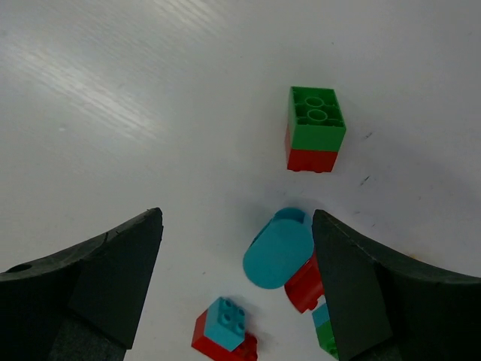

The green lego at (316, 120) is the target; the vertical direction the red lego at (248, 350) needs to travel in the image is up.
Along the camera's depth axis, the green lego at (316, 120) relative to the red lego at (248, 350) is closer.
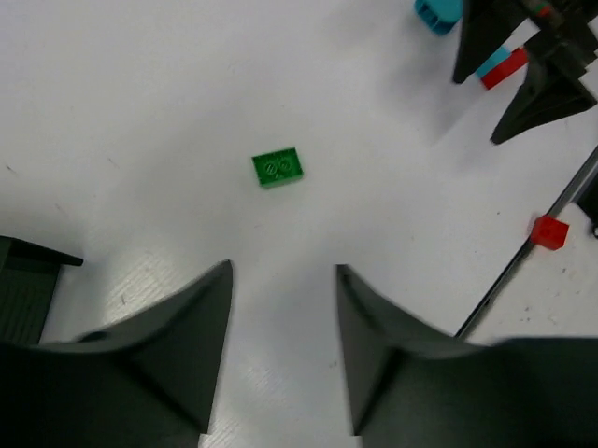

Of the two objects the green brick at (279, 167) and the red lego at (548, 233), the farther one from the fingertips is the red lego.
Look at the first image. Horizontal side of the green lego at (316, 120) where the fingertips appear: left
